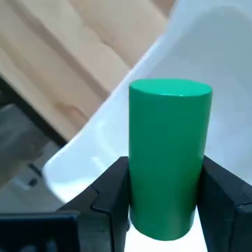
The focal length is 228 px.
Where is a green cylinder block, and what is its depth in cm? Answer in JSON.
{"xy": [170, 146], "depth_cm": 7.5}
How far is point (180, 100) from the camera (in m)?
0.071
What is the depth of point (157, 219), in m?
0.086
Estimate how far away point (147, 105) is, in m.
0.074
